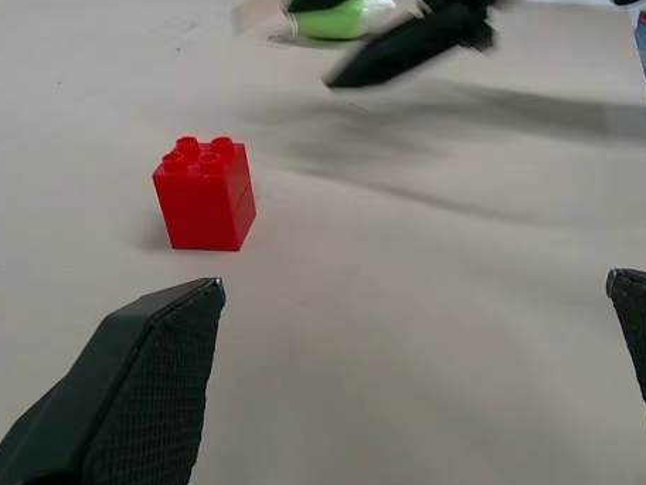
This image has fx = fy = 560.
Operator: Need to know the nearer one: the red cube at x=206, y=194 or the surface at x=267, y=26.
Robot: The red cube at x=206, y=194
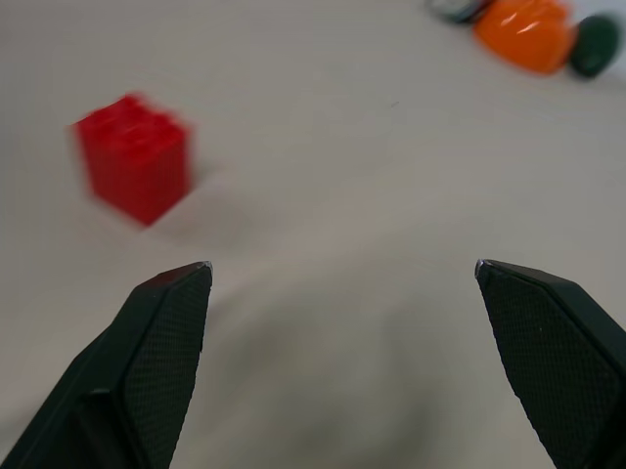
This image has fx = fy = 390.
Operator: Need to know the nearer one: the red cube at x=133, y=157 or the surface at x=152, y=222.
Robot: The red cube at x=133, y=157
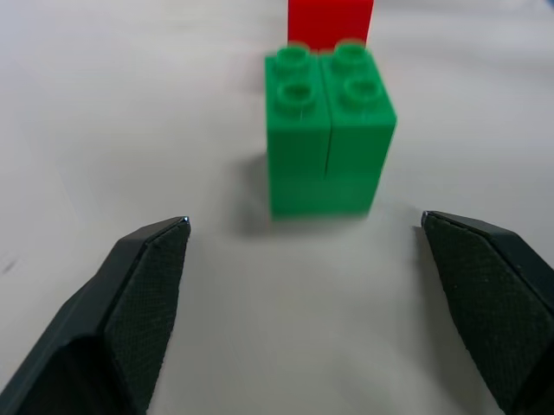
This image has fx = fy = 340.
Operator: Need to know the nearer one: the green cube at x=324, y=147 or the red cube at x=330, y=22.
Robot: The green cube
